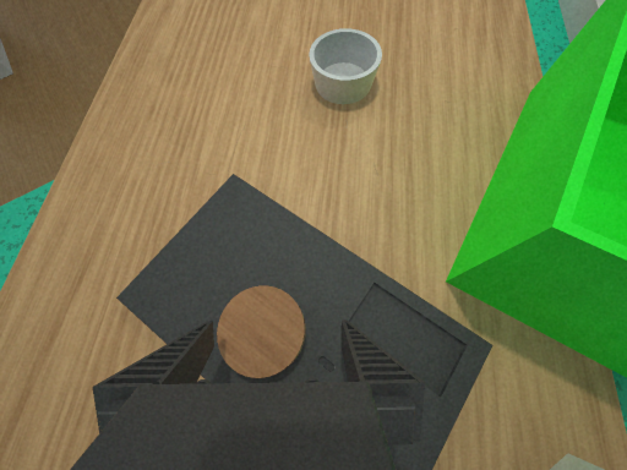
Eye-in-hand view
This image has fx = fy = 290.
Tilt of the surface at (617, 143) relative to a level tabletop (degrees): 0
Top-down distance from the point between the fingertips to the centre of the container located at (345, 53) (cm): 22.9
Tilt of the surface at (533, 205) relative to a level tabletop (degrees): 90
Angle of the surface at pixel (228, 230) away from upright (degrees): 90
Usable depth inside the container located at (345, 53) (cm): 2.7
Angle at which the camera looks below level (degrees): 69
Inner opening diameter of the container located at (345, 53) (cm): 5.3
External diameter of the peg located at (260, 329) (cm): 5.2
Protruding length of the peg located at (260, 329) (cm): 1.5
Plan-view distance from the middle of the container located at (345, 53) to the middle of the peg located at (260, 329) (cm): 23.0
